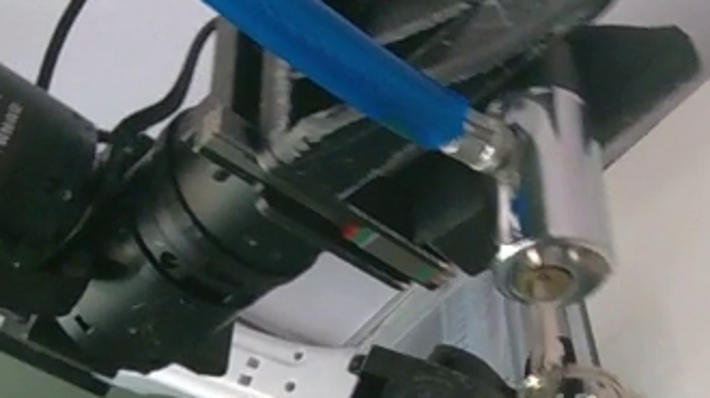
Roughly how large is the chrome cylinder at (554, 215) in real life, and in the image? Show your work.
Actual span ≈ 4.5 cm
Edges: (554, 89), (554, 302)
Apparent span = 302 − 89 = 213 px
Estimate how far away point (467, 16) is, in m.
0.203
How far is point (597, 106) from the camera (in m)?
0.204
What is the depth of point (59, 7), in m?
0.641
